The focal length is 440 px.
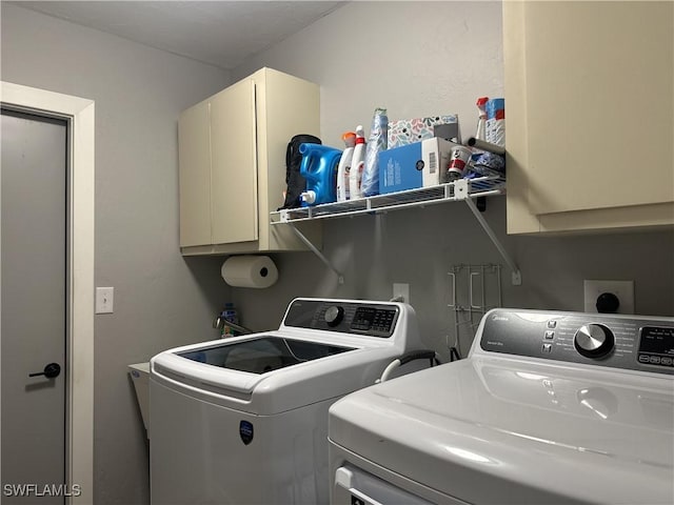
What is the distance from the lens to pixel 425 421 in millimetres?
760

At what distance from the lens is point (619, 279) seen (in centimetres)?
123

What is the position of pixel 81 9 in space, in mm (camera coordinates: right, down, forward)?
(-1188, -1129, 2061)

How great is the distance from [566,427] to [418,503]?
0.87 ft

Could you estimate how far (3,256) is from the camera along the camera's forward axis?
6.64ft

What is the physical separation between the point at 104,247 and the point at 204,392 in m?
1.41

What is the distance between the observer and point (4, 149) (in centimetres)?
204

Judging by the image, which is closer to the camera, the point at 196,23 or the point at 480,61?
the point at 480,61

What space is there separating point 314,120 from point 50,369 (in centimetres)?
174

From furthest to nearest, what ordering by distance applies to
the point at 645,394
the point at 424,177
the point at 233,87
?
the point at 233,87 → the point at 424,177 → the point at 645,394

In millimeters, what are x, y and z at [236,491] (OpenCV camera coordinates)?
(-243, 579, 1070)

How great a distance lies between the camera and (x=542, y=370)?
1.04 meters

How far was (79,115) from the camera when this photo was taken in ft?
7.14

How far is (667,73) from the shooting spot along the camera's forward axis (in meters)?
0.87

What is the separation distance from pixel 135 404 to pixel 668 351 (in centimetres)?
230

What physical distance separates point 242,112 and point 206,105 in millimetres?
346

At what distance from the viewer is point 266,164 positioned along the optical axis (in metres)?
1.95

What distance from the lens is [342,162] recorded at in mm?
1680

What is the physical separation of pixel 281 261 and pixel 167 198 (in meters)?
0.76

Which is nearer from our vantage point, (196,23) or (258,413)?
(258,413)

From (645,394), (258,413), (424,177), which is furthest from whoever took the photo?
(424,177)

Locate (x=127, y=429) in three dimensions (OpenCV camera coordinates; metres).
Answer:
(-1.08, 0.91, 2.28)

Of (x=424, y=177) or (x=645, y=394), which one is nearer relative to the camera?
(x=645, y=394)
